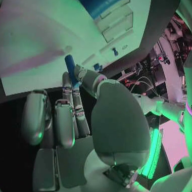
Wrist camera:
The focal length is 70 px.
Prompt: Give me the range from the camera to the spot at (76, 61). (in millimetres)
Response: Approx. 192 mm.

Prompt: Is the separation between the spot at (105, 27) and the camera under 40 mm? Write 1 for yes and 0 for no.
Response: 0

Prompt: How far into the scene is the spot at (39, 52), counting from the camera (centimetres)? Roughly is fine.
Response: Approx. 9 cm.

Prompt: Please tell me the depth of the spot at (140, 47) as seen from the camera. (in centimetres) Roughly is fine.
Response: Approx. 29 cm.

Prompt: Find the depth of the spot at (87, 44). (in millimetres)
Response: Approx. 146 mm.

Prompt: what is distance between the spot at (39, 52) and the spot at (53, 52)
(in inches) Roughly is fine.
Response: Approx. 1 in.

